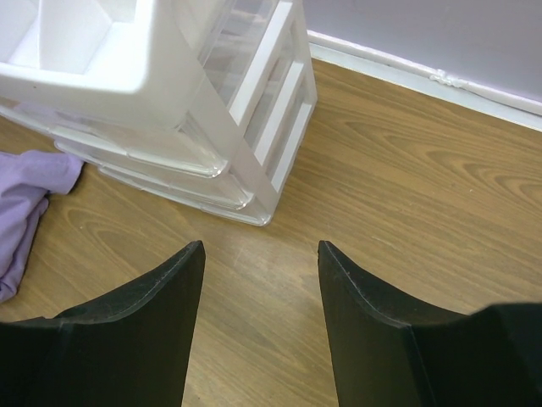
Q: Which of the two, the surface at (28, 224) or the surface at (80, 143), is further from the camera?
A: The surface at (28, 224) is deeper.
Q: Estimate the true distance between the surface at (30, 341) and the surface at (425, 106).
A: It comes to 38.7 centimeters.
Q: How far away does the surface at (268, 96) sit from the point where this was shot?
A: It's about 28.8 centimeters away.
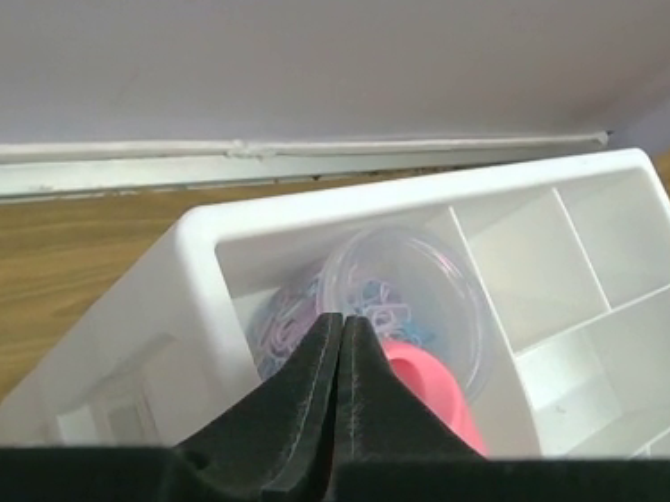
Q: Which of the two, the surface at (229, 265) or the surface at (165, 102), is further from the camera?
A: The surface at (165, 102) is deeper.
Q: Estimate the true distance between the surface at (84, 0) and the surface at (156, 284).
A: It comes to 20.7 centimeters.
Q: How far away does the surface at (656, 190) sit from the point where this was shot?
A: It's about 30.5 centimeters away.
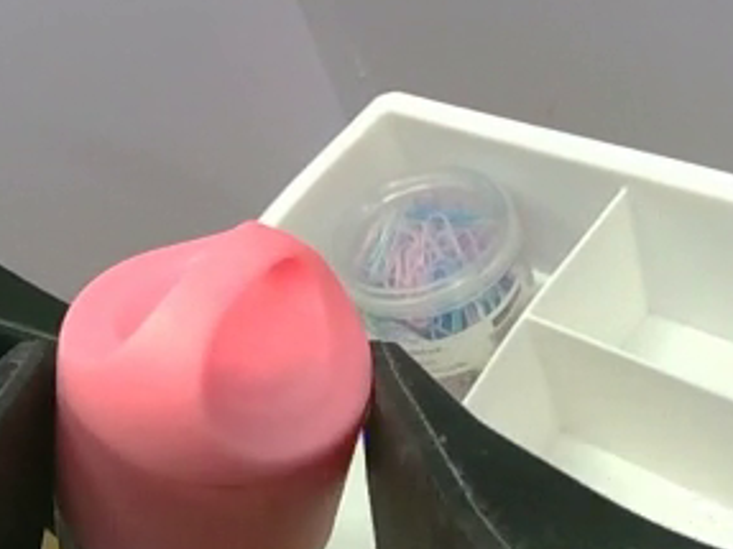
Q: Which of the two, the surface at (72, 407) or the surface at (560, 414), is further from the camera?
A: The surface at (560, 414) is deeper.
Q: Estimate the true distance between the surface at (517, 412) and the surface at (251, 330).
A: It comes to 18.3 centimeters.
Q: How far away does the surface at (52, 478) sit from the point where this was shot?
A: It's about 13.3 centimeters away.
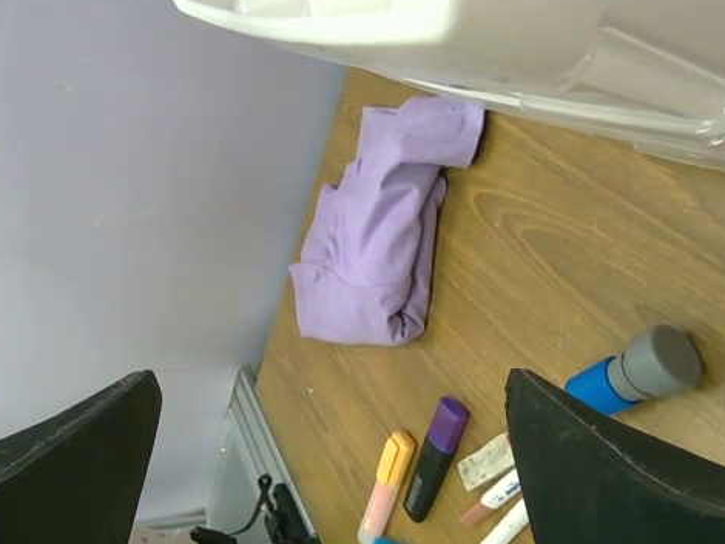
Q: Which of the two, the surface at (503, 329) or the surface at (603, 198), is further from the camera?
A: The surface at (503, 329) is deeper.
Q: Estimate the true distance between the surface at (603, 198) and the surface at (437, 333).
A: It comes to 17.1 centimeters.
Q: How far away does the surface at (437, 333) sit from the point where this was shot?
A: It's about 46.9 centimeters away.
